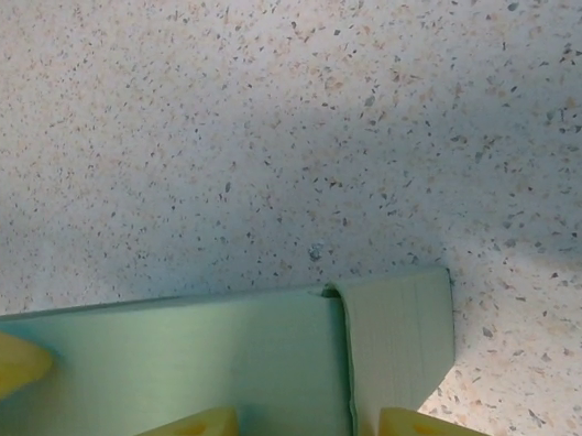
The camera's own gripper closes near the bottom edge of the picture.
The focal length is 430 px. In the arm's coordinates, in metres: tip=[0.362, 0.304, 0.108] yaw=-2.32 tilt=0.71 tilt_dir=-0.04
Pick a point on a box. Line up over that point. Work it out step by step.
Box: at (223, 374)
Spot straight below the gripper: (308, 428)
Gap right in the picture ≈ -0.018 m
Gap up in the picture ≈ 0.011 m
Picture right, in the arm's axes = (cos(yaw), sin(yaw)) = (cos(-2.32), sin(-2.32)) = (-0.681, -0.732)
Picture up, in the arm's axes = (-sin(yaw), cos(yaw)) = (0.732, -0.681)
Move = gap right × picture right + gap up × picture up = -0.018 × (-0.681, -0.732) + 0.011 × (0.732, -0.681) = (0.020, 0.006) m
Goal = tip + move = (0.362, 0.304) + (0.020, 0.006) = (0.382, 0.310) m
Length of the move = √(0.020² + 0.006²) = 0.021 m
Already lined up (within 0.02 m)? 0.021 ≥ 0.02, so no
